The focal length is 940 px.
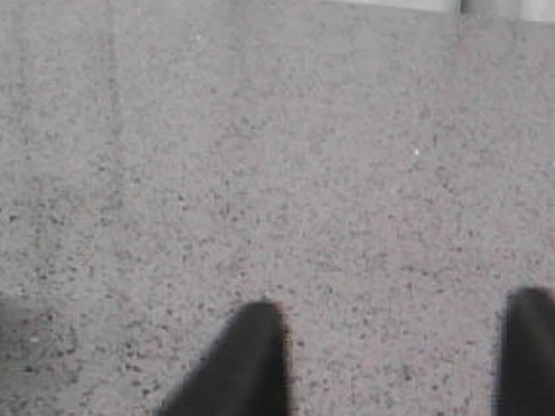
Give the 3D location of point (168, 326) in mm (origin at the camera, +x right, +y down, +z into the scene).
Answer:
(-41, 45, 382)

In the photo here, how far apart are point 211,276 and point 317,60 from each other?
22.7 cm

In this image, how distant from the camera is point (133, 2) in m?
0.672

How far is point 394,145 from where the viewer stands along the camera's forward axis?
1.645 ft

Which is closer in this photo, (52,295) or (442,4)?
(52,295)

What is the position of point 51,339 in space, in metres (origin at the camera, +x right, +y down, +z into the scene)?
(-0.084, 0.049, 0.377)

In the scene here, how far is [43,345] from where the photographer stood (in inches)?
14.78

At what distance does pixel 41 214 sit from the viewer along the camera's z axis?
449 millimetres

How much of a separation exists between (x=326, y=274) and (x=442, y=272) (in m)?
0.050

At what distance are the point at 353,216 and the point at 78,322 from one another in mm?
132

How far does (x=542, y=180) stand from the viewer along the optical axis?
0.471m

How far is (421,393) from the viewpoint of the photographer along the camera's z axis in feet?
1.144

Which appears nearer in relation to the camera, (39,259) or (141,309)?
(141,309)

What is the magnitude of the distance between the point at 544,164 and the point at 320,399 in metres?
0.205

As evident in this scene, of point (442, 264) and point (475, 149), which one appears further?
point (475, 149)

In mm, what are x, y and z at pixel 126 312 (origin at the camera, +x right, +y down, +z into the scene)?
(-59, 41, 390)

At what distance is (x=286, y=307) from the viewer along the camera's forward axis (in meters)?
0.391

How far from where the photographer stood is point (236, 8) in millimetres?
664

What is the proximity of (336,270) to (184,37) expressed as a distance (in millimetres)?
267

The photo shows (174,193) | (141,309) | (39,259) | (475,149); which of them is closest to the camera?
(141,309)

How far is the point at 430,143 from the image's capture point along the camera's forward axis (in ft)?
1.652

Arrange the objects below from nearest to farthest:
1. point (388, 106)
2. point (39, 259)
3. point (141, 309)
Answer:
point (141, 309), point (39, 259), point (388, 106)

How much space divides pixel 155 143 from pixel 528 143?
200 millimetres
